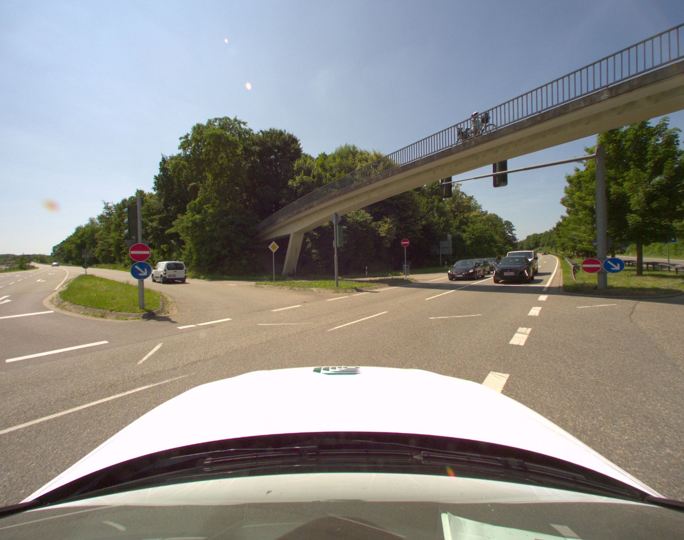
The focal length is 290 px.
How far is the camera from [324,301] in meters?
11.5

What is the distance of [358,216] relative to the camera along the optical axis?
32.1 metres

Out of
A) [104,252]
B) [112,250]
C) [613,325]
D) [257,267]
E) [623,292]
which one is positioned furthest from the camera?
[104,252]

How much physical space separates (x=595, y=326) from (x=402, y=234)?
30691 mm

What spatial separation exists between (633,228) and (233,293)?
2177cm

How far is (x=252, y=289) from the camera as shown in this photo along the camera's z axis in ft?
57.2

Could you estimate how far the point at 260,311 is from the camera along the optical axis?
9.56 m

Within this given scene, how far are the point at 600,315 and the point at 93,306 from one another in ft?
50.3

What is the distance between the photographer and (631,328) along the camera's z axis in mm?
5763

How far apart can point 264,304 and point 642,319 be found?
10.6m

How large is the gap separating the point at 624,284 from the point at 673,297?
3.33 m

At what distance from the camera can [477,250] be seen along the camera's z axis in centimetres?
6165

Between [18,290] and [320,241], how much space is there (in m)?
25.2

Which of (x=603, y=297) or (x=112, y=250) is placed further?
(x=112, y=250)

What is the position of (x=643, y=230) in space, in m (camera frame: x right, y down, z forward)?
(16.19, -2.12, 15.89)

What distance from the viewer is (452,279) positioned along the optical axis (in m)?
21.0

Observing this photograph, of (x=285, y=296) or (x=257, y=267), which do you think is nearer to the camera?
(x=285, y=296)

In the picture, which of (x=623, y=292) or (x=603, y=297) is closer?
(x=603, y=297)

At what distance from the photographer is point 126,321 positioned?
8.29 metres

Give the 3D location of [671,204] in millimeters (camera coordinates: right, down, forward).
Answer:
(17168, -3430, 15405)

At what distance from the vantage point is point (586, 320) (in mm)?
6615

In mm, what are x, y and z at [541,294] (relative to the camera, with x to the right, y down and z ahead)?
(7427, 896, 11036)

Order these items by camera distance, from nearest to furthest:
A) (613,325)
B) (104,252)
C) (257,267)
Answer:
(613,325)
(257,267)
(104,252)
